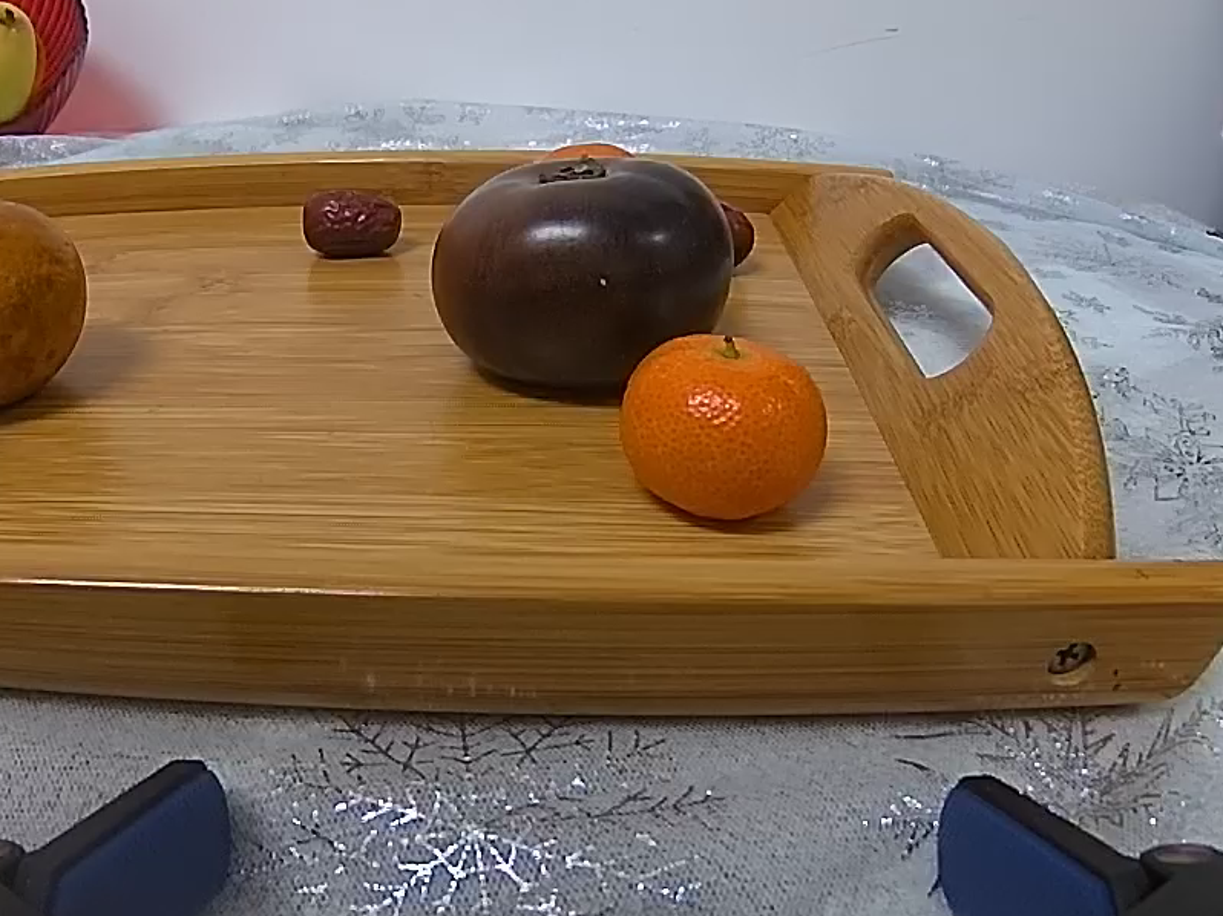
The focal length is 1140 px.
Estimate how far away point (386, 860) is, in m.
0.151
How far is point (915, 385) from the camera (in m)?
0.244
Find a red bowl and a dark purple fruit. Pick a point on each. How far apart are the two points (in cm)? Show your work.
Red bowl: pixel (60, 48), depth ≈ 54.6 cm
Dark purple fruit: pixel (580, 262), depth ≈ 23.0 cm
Difference across the image ≈ 35.7 cm
Depth difference = 54.6 − 23.0 = 31.6 cm
Distance = √(difference across the image² + depth difference²) = √(35.7² + 31.6²) = 47.7 cm
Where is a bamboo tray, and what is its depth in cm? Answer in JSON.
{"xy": [264, 490], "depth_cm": 21.5}
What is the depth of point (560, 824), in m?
0.158
